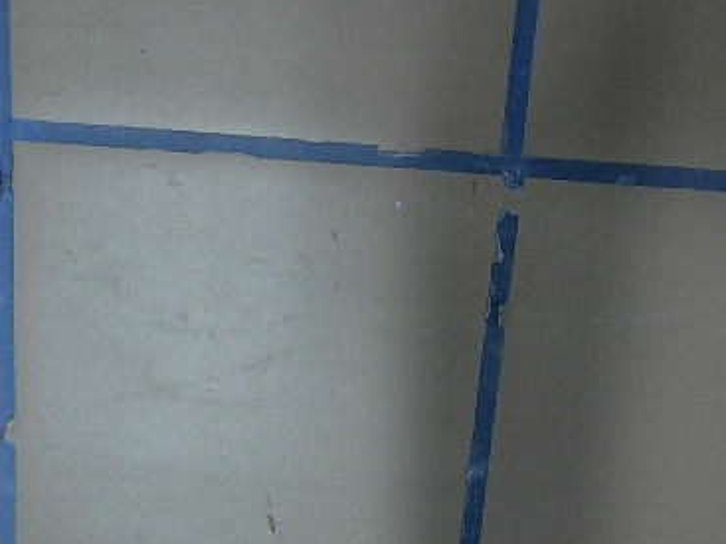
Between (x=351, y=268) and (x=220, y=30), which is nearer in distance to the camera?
(x=220, y=30)

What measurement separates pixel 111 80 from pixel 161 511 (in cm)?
21.9

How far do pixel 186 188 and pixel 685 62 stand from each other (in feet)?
0.77

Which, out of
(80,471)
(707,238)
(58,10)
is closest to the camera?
(58,10)

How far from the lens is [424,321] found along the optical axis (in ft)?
1.47

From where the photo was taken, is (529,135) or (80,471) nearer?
(529,135)

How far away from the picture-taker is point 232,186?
42.9cm

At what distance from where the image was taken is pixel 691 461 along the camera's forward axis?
46.6 cm

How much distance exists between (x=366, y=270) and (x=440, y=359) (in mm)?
58

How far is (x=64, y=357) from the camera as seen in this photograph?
1.479 feet

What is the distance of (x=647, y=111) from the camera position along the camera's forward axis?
421mm

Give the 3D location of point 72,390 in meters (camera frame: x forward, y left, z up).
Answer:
(0.455, 0.145, -0.059)

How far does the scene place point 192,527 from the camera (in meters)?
0.47

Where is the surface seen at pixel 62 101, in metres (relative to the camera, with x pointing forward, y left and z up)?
(0.419, 0.139, 0.079)

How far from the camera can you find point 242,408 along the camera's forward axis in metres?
0.46

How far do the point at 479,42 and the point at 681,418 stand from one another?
0.21 meters

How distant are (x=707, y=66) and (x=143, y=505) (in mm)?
347

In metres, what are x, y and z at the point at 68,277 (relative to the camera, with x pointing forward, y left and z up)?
(0.440, 0.143, -0.003)

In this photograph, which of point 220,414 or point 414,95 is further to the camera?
point 220,414

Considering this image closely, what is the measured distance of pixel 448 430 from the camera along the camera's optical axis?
46.1cm

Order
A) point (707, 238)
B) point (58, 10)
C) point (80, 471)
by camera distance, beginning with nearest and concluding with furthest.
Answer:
point (58, 10), point (707, 238), point (80, 471)

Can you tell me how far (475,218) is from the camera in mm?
433

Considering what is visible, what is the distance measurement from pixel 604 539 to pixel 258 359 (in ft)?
0.66
